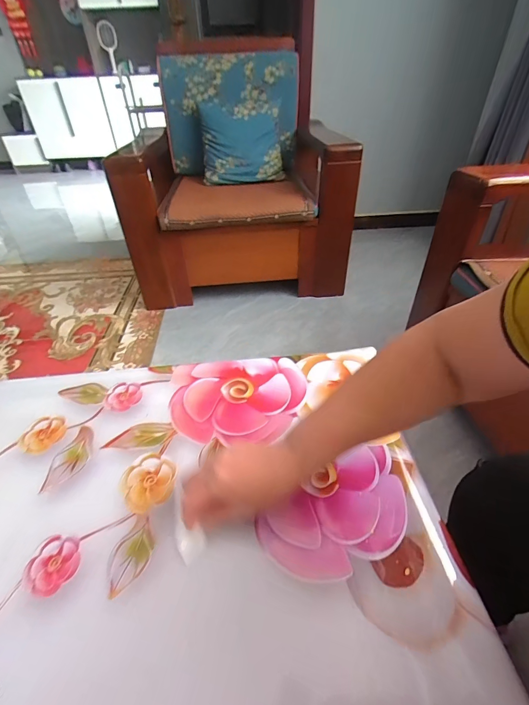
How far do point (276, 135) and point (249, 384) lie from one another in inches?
59.01

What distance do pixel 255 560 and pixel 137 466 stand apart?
7.14 inches

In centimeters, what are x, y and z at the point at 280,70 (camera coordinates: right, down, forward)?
(7.2, -125.8, 148.0)

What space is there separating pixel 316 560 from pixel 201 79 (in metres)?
1.920

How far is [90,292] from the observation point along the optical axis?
1682 millimetres

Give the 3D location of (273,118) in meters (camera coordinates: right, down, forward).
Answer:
(0.042, -1.108, 1.566)

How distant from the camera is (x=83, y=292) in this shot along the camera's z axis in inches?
66.53

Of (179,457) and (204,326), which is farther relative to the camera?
(204,326)

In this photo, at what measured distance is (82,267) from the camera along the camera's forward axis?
196.4cm

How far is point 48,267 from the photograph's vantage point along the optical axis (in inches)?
77.55

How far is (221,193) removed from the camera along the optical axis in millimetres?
1510

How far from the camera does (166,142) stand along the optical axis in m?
1.663

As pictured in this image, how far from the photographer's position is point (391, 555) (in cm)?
32.2

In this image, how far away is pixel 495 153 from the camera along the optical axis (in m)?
1.348

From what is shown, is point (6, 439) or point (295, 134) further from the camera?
point (295, 134)

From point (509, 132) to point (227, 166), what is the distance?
1.144 meters

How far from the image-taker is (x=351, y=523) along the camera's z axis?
1.142 feet

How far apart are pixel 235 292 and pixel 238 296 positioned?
0.109 ft

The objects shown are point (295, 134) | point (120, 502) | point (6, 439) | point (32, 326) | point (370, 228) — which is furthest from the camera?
point (370, 228)

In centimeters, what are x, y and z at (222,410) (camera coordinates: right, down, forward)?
(-5.9, 8.3, 47.3)

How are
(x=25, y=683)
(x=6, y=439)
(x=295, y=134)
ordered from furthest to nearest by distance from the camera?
(x=295, y=134) → (x=6, y=439) → (x=25, y=683)

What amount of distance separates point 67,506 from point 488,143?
1764mm
